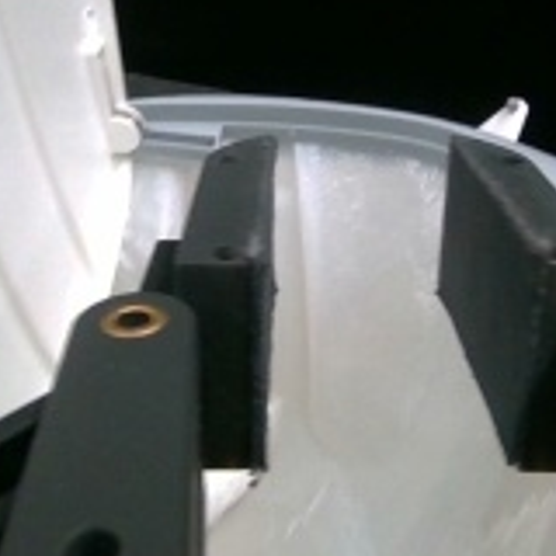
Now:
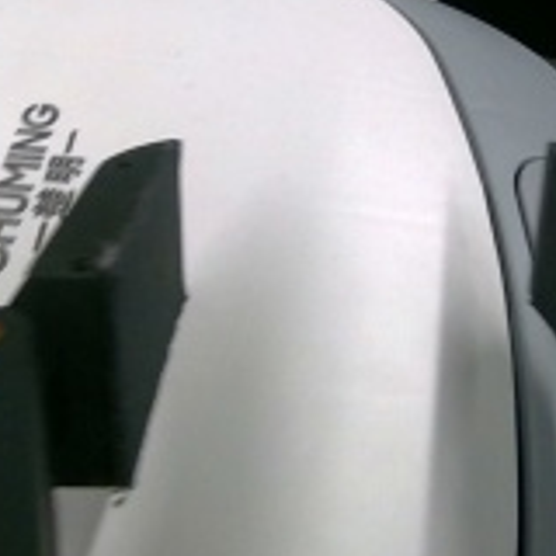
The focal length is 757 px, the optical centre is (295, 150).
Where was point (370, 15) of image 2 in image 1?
moved
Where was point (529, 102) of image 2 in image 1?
out of view
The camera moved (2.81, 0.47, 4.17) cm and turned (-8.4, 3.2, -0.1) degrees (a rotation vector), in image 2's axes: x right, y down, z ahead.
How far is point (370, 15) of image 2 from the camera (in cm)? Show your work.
Match in image 1: it moved, so can't triangulate
Depth: about 17.3 cm
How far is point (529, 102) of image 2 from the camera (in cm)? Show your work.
Match in image 1: out of view, so can't triangulate
Depth: about 15.8 cm
